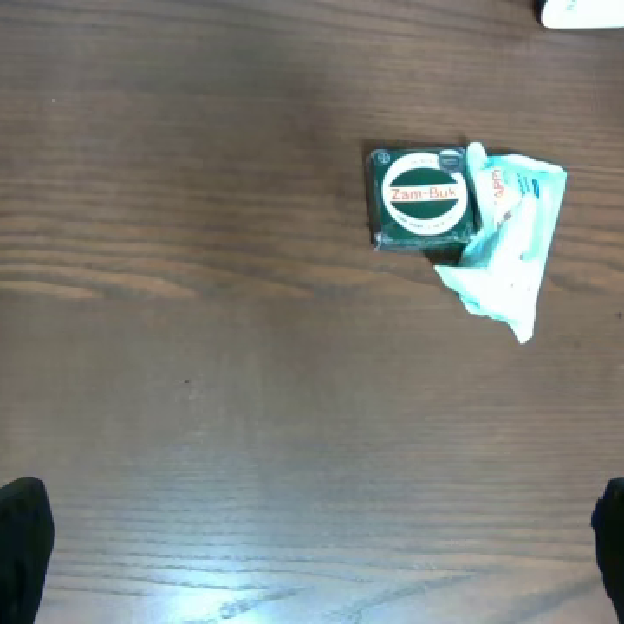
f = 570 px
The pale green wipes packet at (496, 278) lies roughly 11.0 in from the fingertips.
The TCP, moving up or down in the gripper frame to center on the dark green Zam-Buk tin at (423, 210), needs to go 1.1 in down.
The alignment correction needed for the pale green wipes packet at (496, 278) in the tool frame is 4.3 in to the right and 2.4 in down.
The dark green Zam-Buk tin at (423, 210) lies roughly 11.5 in from the fingertips.
